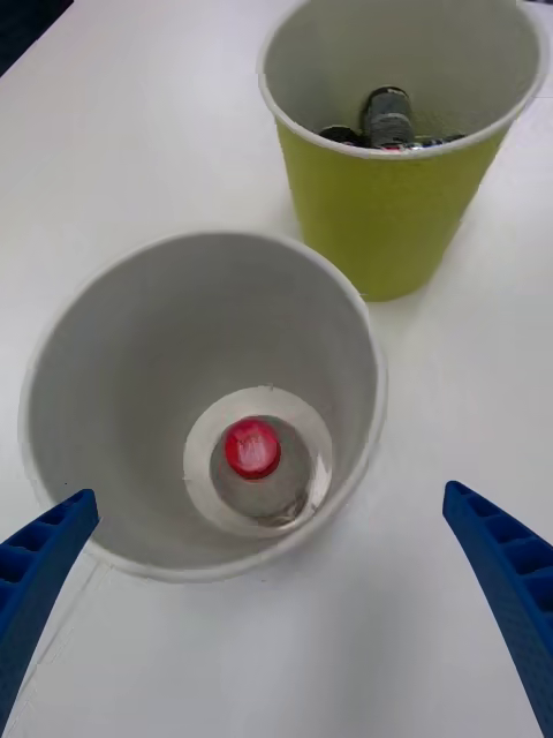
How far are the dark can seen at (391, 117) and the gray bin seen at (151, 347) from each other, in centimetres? My estimate is 30.6 centimetres.
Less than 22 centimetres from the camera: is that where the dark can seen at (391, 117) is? nope
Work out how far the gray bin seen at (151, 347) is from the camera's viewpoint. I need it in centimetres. Roughly 35.7 centimetres from the viewpoint.
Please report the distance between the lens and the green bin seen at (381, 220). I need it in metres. Estimated at 0.368 metres.
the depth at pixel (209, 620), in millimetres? 414 millimetres, roughly.
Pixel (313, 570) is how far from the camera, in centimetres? 41.8 centimetres from the camera.
